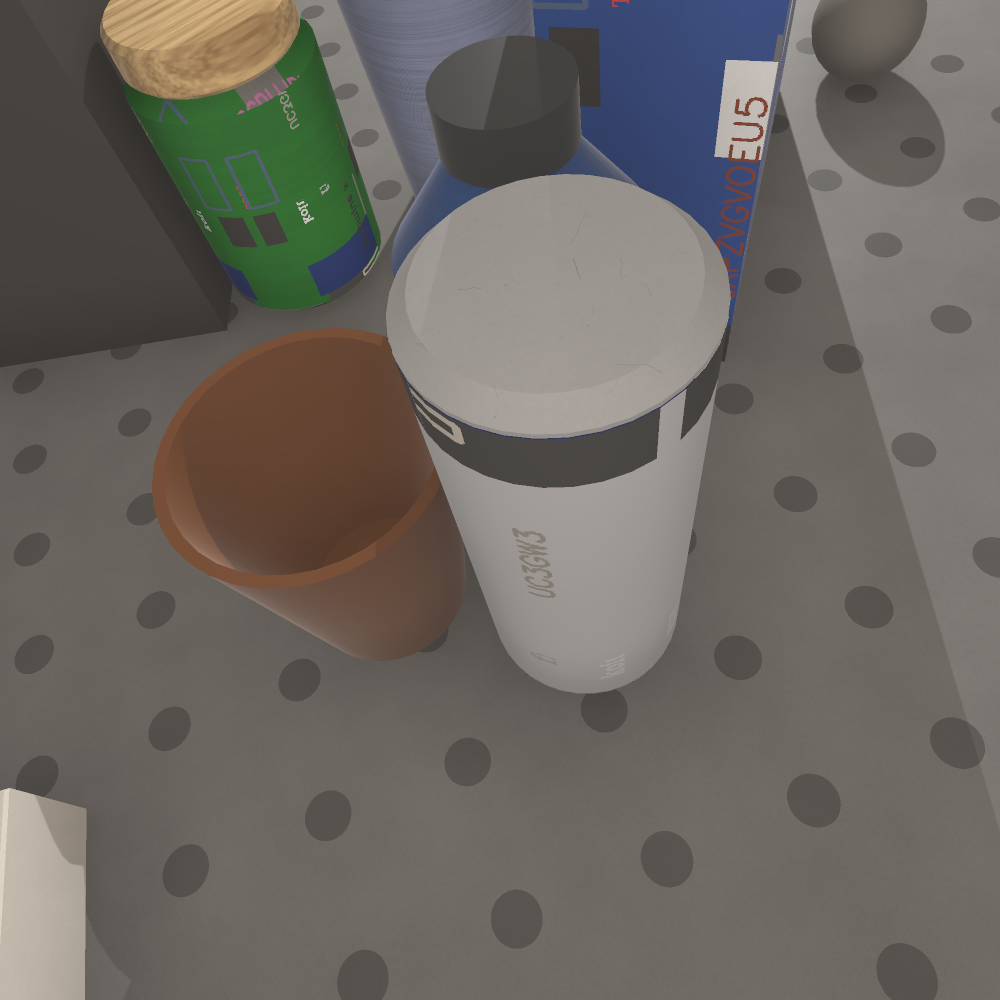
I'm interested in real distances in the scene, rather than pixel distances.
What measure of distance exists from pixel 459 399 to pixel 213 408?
0.346 ft

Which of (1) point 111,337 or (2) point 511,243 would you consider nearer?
(2) point 511,243

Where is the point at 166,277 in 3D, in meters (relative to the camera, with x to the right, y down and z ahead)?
(-0.121, -0.081, 0.285)

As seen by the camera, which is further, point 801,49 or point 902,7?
point 801,49

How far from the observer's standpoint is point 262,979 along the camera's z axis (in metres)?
0.195

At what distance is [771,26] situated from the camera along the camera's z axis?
6.82 inches

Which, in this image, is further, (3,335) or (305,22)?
(3,335)

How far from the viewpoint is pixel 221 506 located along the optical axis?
0.655ft

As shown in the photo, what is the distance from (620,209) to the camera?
123 millimetres

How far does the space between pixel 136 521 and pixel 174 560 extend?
0.024m

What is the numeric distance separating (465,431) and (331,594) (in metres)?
0.070

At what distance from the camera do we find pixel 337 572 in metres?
0.160

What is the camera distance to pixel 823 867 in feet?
0.628

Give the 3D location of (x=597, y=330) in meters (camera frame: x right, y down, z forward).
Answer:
(0.014, -0.024, 0.111)

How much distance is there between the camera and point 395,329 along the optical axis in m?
0.120

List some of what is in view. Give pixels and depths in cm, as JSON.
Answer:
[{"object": "cup", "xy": [315, 493], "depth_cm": 23.3}]

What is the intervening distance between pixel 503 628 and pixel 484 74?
12.5cm

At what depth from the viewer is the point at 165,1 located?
0.767 feet
